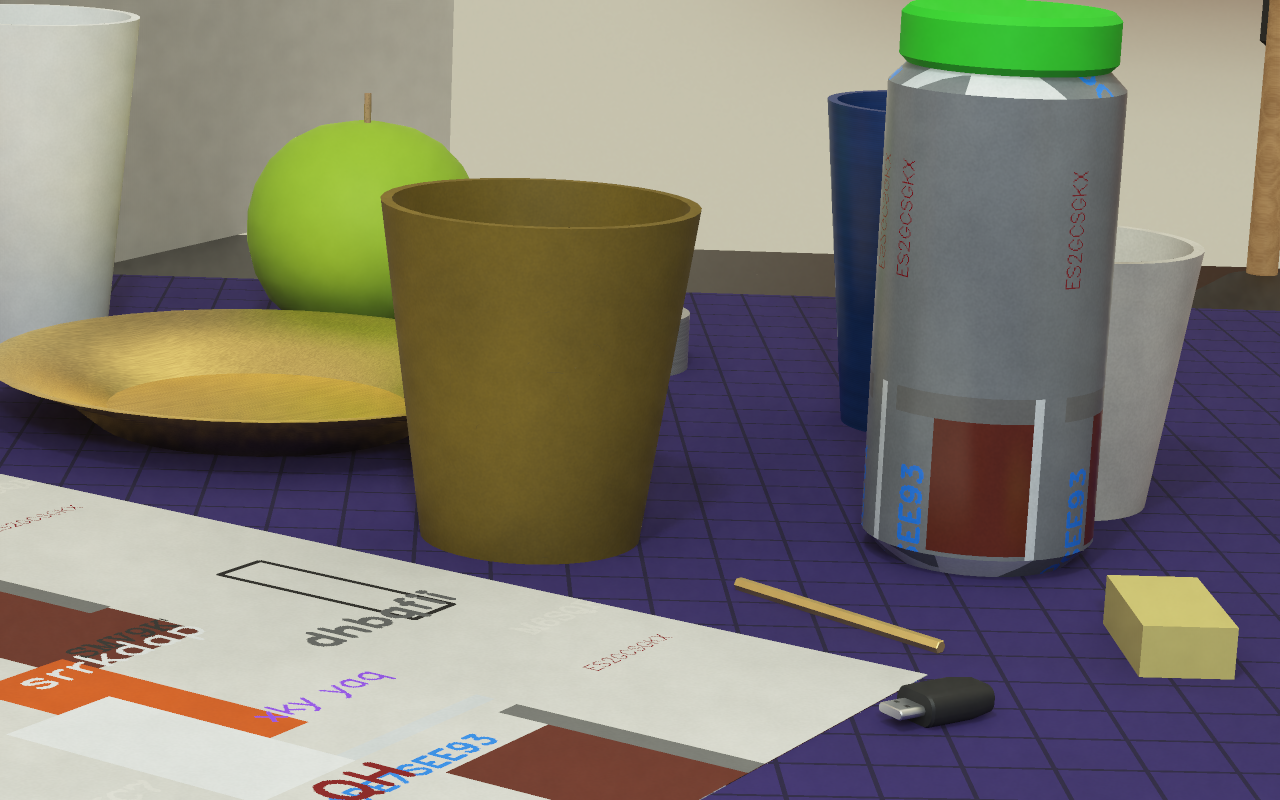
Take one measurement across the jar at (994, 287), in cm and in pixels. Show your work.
Actual size ≈ 6.2 cm
Edge pixels: (876, 278), (1111, 296)
Size in the image = √((1111 - 876)² + (296 - 278)²) = 236 px
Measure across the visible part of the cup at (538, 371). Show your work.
Actual size ≈ 7.1 cm
Edge pixels: (401, 371), (670, 371)
Size in the image = 670 - 401 = 269 px
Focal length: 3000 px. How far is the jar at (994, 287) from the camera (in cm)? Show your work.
Distance from the camera = focal length × actual size / size in the image = 3000 × 6.2 / 236 = 78.8 cm
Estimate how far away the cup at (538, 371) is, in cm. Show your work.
Distance from the camera = focal length × actual size / size in the image = 3000 × 7.1 / 269 = 79.2 cm
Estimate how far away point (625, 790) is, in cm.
61.9
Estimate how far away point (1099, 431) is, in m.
0.80
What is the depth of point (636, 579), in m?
0.77
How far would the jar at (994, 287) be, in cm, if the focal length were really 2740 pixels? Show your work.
Distance from the camera = focal length × actual size / size in the image = 2740 × 6.2 / 236 = 72.0 cm
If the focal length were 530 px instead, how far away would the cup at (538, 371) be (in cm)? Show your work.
Distance from the camera = focal length × actual size / size in the image = 530 × 7.1 / 269 = 14.0 cm
